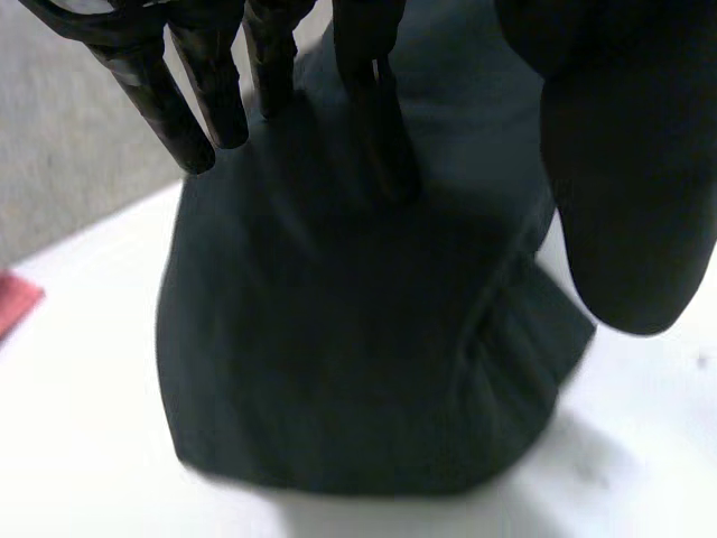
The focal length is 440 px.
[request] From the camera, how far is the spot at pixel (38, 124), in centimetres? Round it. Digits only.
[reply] 58
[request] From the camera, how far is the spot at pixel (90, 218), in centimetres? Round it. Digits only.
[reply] 65
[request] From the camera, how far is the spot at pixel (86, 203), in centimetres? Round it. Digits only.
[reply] 64
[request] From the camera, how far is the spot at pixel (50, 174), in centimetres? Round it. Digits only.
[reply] 60
